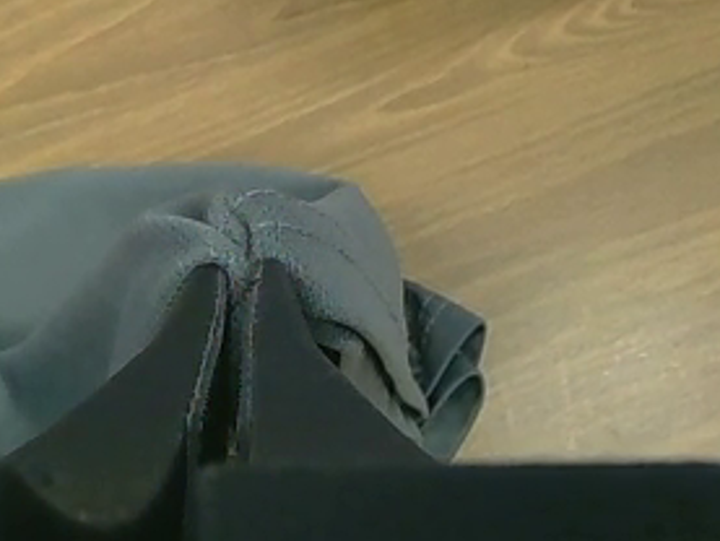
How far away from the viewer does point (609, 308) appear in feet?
1.236

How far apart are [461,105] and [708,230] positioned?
0.102 m

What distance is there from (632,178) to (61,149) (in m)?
0.231

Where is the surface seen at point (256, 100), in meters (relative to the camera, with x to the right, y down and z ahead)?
(-0.043, -0.070, 0.415)

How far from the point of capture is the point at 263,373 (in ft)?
0.333

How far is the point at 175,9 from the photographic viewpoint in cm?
43.2

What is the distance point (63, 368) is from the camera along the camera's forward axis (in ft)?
1.192

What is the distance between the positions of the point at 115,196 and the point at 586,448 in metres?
0.192

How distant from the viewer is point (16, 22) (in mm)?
440

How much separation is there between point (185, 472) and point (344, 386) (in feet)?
0.082

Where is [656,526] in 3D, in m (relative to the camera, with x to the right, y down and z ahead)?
(0.009, 0.008, 0.034)

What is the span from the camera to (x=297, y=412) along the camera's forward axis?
0.302 ft

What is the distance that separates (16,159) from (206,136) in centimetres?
8.3

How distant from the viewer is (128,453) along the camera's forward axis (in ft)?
0.271

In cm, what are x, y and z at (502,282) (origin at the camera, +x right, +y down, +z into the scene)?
(5.2, 0.3, 38.4)

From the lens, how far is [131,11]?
43.4cm

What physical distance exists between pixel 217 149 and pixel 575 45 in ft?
0.490

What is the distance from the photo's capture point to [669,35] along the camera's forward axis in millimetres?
401
